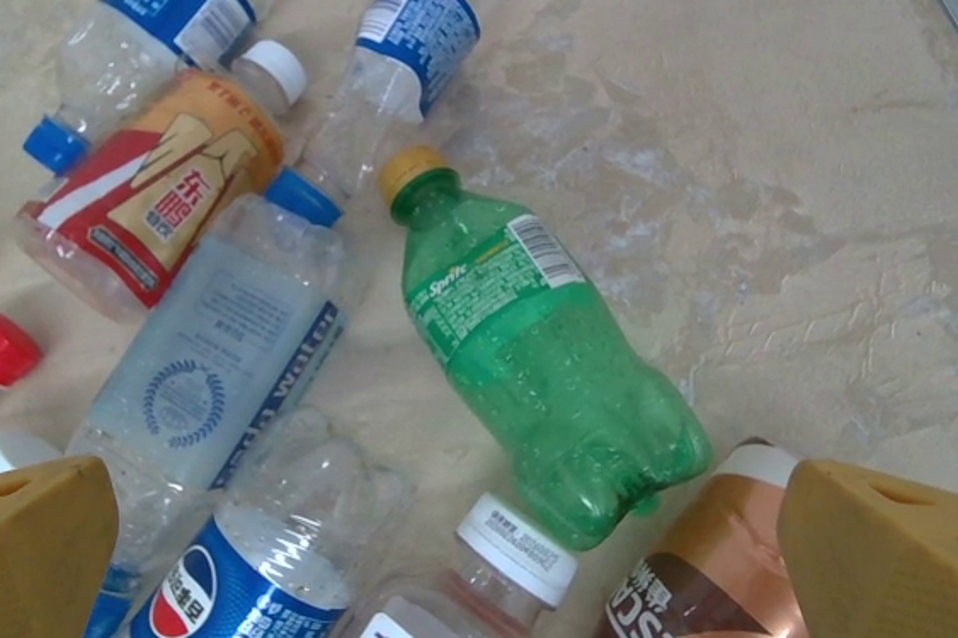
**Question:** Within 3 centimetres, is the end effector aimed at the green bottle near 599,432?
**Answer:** nope

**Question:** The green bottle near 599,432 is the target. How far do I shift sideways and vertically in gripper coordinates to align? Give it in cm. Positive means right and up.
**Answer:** [4.5, -6.4]

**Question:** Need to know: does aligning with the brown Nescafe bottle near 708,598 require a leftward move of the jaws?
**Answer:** nope

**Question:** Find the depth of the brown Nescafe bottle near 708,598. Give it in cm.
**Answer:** 18.9

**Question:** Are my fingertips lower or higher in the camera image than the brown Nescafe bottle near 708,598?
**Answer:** higher

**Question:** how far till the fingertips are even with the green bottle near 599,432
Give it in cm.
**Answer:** 8.3

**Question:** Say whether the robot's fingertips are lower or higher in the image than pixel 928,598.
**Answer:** higher

